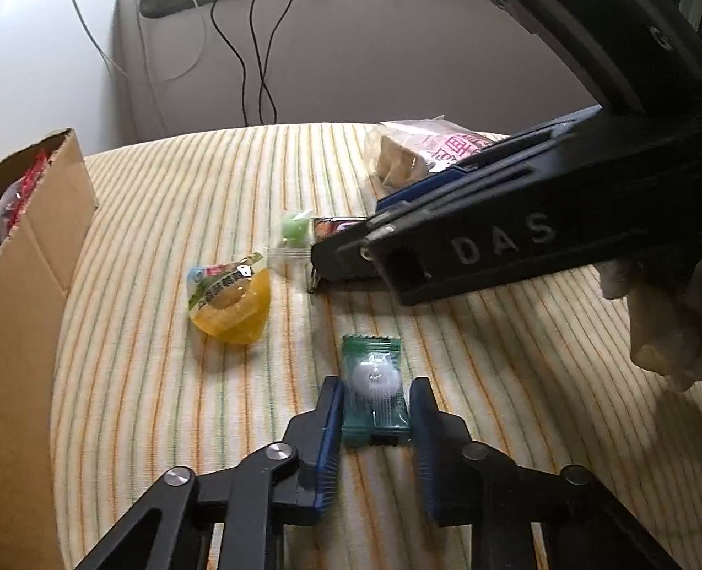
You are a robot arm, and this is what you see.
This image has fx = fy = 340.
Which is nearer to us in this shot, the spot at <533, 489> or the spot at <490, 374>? spot at <533, 489>
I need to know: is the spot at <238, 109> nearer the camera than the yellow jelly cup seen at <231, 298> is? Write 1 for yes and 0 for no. 0
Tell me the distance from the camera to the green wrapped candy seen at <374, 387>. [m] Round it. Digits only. 0.12
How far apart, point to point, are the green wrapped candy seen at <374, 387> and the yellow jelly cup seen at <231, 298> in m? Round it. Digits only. 0.07
